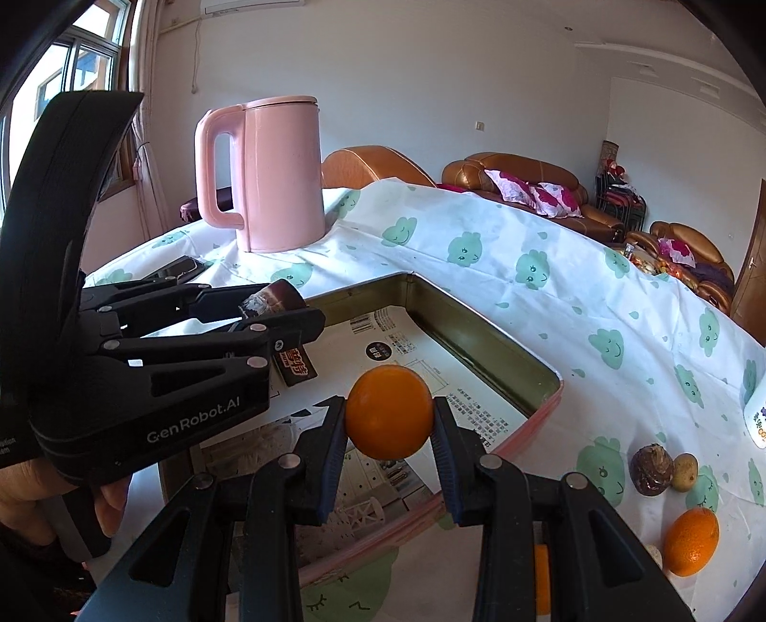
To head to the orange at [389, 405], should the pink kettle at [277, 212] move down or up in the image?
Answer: down
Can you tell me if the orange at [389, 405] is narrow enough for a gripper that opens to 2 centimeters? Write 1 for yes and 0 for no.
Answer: 0
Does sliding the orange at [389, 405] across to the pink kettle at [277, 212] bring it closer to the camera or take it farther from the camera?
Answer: farther
